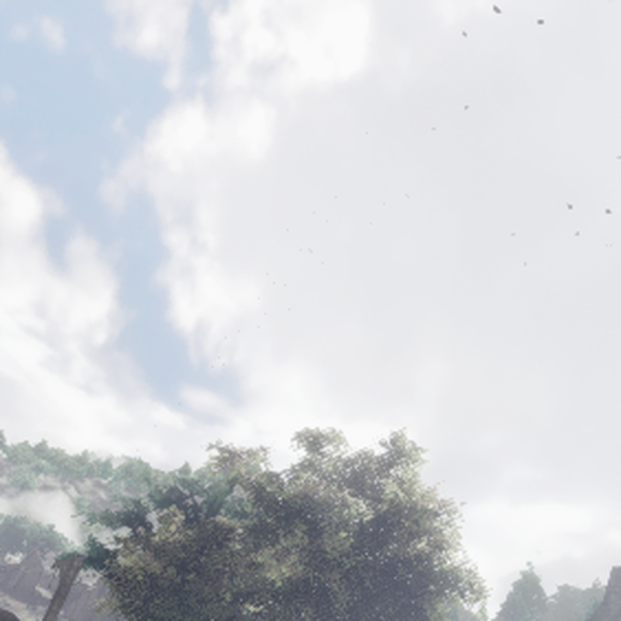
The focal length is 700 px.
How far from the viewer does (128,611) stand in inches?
1217

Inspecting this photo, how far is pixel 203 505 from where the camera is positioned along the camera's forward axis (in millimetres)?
45694

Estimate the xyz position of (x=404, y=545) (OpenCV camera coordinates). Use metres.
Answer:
(3.60, 8.99, 25.21)

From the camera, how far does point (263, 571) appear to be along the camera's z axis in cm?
2373

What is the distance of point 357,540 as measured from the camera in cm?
2599

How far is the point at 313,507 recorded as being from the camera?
25043 mm

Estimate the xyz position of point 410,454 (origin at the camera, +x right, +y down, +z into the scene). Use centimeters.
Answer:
(437, 638, 2877)

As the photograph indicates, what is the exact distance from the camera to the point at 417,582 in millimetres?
26535

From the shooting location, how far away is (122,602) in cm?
3326

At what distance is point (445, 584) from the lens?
27.0 metres

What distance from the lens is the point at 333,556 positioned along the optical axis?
2409 centimetres
